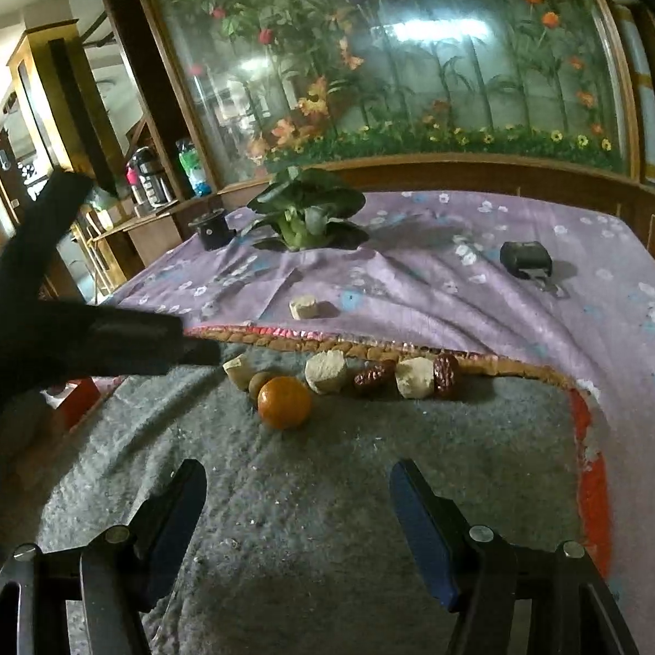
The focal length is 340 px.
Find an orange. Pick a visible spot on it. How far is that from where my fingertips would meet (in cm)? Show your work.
Where the fingertips would meet: at (296, 472), depth ≈ 12.9 cm
Orange: at (285, 399), depth ≈ 20.2 cm
Ahead = object depth - fingertip depth = 20.2 - 12.9 = 7.3 cm
Right of the fingertips ≈ -0.6 cm
Down from the fingertips ≈ -2.4 cm
Straight-line distance = √(ahead² + right² + down²) = √(7.3² + (-0.6)² + (-2.4)²) = 7.7 cm
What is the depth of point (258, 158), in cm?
124.2
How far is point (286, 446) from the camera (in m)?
0.205
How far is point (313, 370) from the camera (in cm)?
22.3
